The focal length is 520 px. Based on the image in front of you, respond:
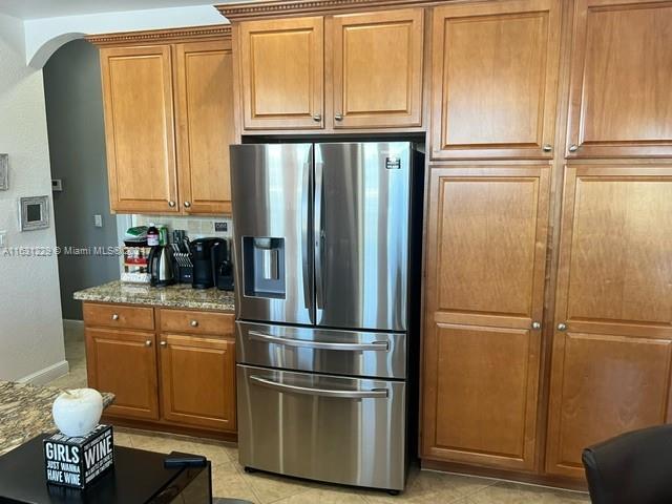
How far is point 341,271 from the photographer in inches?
94.6

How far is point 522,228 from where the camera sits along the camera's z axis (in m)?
2.37

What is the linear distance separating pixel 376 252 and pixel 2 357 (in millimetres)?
2785

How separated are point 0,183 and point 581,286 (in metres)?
3.51

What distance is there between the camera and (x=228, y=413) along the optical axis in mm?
2881

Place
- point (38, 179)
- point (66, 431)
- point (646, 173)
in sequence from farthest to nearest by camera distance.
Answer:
point (38, 179) → point (646, 173) → point (66, 431)

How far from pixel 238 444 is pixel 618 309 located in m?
1.97

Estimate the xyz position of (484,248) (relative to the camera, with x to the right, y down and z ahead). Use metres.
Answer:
(0.69, -0.02, 2.42)

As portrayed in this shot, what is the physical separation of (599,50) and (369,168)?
1.07 meters

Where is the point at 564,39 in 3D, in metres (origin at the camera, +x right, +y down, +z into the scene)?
(0.97, -0.90, 2.22)

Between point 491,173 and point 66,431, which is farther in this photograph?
point 491,173

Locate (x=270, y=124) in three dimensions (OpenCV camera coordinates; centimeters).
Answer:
(-32, -63, 257)

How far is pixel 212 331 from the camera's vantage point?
2.84m

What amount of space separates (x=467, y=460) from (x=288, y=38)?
2229mm

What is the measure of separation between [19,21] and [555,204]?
3594mm

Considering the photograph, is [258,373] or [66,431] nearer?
[66,431]

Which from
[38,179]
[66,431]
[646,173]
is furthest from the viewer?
[38,179]

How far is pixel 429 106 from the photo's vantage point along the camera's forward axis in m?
2.39

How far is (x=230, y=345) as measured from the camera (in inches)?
111

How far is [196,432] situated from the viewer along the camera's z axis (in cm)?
304

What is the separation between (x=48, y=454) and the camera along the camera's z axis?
1.09 meters

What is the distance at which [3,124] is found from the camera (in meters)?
3.45

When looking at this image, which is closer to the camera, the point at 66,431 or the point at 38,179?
the point at 66,431
